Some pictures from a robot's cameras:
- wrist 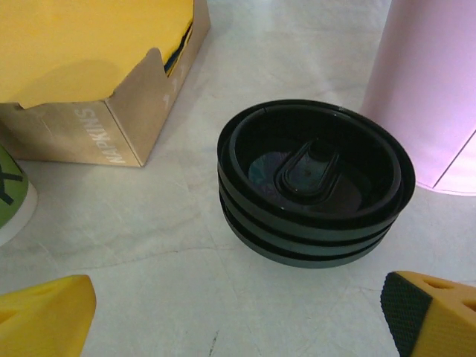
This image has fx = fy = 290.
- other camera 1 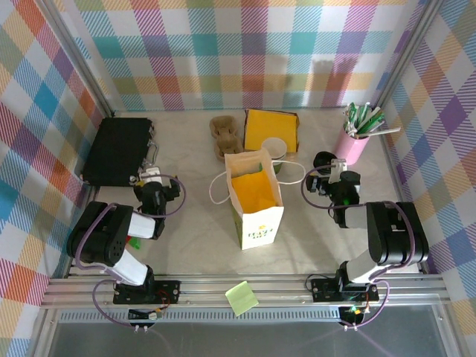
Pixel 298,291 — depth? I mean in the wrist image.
~14.5 cm
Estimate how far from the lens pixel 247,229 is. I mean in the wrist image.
~13.2 cm
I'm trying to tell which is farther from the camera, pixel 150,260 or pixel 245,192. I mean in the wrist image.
pixel 150,260
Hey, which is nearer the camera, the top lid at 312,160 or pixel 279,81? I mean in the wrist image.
the top lid at 312,160
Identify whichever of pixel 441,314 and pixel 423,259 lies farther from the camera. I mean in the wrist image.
pixel 423,259
